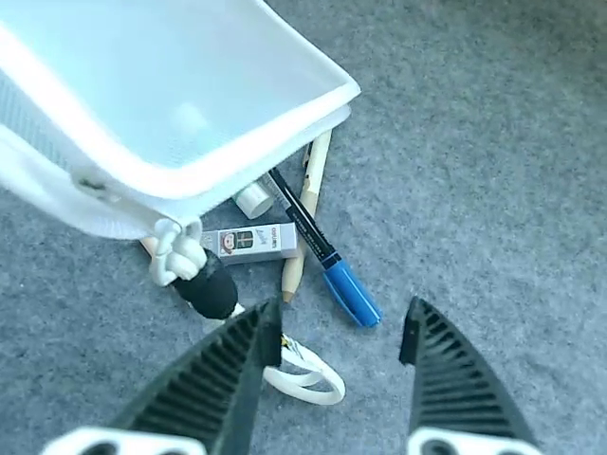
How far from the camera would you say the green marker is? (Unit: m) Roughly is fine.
green marker not found

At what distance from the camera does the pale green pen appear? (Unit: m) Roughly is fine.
can't see any pale green pen

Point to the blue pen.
<322, 253>

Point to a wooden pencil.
<305, 205>

